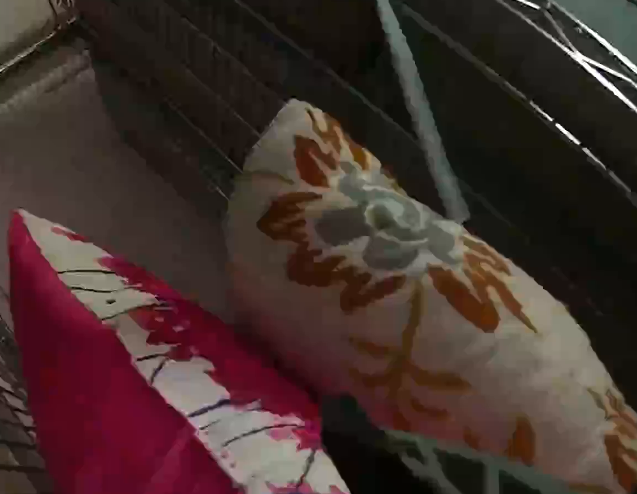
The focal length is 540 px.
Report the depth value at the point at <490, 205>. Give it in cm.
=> It's roughly 42.7 cm from the lens.
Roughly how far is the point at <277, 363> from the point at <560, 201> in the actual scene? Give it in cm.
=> 21.2 cm
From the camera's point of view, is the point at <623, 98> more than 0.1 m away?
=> yep
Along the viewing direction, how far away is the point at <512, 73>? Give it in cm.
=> 33.8 cm.
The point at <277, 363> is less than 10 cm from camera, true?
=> nope
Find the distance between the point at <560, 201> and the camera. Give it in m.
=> The camera is 0.376 m from the point at <560, 201>.
